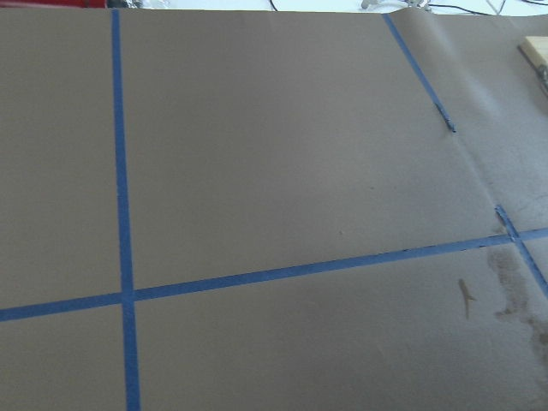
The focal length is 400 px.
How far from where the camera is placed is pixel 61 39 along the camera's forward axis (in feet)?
1.581

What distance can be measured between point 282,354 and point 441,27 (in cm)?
56.6

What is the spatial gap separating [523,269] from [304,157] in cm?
25.8

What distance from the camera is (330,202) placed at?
16.50 inches

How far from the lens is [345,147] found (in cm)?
46.3

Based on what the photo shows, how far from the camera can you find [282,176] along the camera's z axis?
1.401 feet

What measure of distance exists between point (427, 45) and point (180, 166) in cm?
42.6

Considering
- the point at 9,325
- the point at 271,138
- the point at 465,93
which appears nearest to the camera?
the point at 9,325

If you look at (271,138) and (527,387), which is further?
(271,138)

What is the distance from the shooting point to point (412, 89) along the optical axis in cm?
53.8

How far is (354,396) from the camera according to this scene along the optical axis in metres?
0.323

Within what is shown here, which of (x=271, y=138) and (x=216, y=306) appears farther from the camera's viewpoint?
(x=271, y=138)

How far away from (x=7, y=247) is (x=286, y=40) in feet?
1.373

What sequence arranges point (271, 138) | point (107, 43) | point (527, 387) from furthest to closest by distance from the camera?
point (107, 43) > point (271, 138) > point (527, 387)

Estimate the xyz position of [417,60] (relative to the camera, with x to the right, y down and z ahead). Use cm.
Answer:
(20.6, -21.3, 57.4)

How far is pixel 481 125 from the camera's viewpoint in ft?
1.708

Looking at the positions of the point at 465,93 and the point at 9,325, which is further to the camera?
the point at 465,93

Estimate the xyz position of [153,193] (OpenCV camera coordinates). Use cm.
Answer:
(-11.9, -1.4, 39.2)

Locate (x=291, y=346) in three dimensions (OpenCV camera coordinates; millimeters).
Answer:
(14, 117, 336)

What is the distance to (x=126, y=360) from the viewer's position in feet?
1.020

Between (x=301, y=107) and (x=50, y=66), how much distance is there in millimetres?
296

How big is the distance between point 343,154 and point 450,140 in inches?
5.81

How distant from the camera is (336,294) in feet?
1.203
